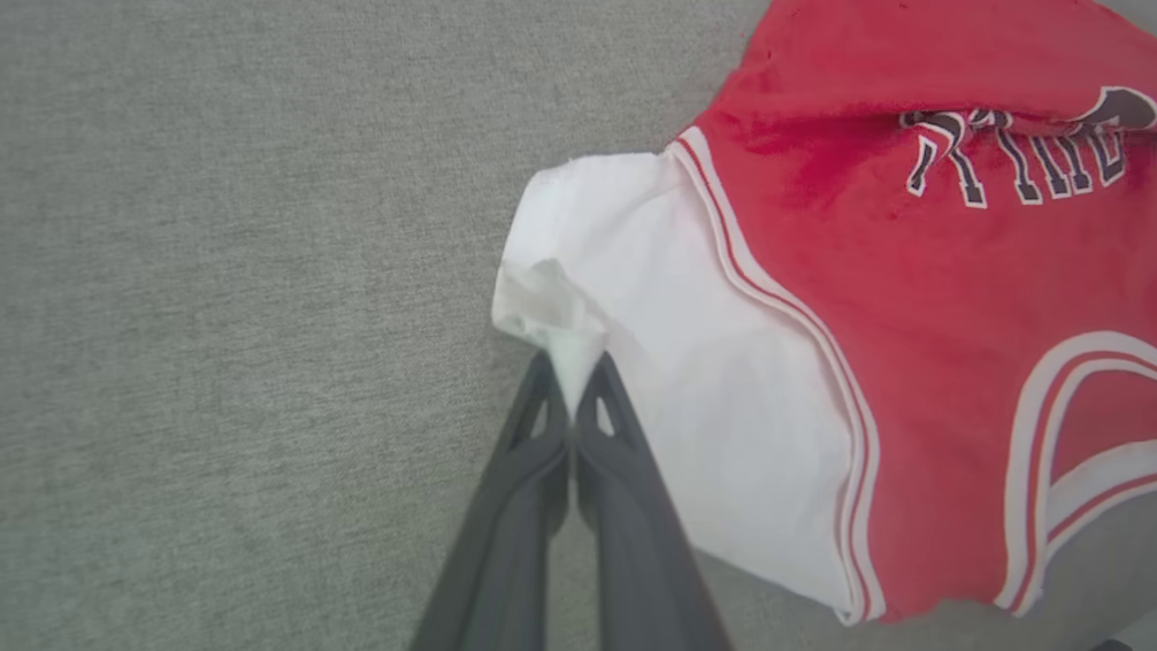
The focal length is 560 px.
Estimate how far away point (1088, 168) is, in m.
0.253
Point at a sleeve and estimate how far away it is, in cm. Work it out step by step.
Position in the image: (666, 295)
Opposite edges: (536, 176), (852, 597)
Apparent size = sqrt((852 - 536)**2 + (597 - 176)**2) = 526 px
Physical size ~ 17.0 cm
Depth = focal length * physical size / apparent size = 560 * 17.0 / 526 = 18.1 cm
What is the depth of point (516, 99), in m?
0.206
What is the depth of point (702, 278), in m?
0.188
